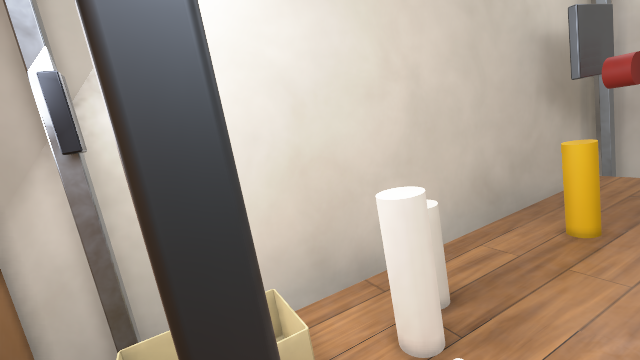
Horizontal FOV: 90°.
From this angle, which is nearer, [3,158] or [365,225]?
[3,158]

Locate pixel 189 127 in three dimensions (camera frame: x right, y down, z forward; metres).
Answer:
(-0.031, -0.012, 0.075)

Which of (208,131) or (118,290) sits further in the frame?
(118,290)

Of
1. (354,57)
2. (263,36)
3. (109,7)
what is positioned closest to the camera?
(109,7)

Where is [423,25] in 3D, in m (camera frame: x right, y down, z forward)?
(0.425, -0.634, 1.323)

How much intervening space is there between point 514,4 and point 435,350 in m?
1.65

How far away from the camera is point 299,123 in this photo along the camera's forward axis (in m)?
1.11

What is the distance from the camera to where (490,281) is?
938mm

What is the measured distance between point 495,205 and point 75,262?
170.2 cm

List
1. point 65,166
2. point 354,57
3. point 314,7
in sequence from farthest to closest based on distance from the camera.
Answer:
point 354,57, point 314,7, point 65,166

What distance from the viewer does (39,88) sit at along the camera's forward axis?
28.19 inches

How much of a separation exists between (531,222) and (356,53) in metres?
0.96

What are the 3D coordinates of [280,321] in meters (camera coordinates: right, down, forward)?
(-0.104, 0.374, 0.851)

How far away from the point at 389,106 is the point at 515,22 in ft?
2.92

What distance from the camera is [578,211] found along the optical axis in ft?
3.54

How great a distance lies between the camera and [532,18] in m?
1.64

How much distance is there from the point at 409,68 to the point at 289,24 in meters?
0.53

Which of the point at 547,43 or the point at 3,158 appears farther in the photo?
the point at 547,43

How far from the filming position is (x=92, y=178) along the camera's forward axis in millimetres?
854

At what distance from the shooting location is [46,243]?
32.29 inches

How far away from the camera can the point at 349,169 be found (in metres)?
1.21

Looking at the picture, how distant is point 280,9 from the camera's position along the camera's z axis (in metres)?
1.05

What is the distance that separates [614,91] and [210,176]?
2.55 metres
